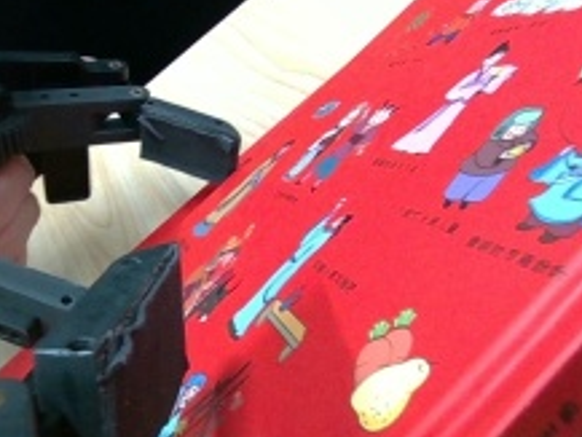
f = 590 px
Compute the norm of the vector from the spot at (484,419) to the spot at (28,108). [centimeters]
20.3 cm.
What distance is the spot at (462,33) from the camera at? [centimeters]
17.8 cm.
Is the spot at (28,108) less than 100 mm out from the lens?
No.
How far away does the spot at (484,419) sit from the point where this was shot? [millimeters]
59 mm.
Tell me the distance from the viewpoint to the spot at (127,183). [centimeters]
31.7 cm.
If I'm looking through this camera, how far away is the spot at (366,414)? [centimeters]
7.1 cm.
